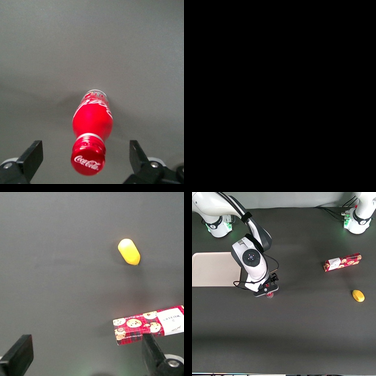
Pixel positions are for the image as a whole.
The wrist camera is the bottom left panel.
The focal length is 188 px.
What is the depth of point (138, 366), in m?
0.699
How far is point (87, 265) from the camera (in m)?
0.596
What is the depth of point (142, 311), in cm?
63.1
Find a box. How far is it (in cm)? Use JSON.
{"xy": [154, 324], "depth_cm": 57.8}
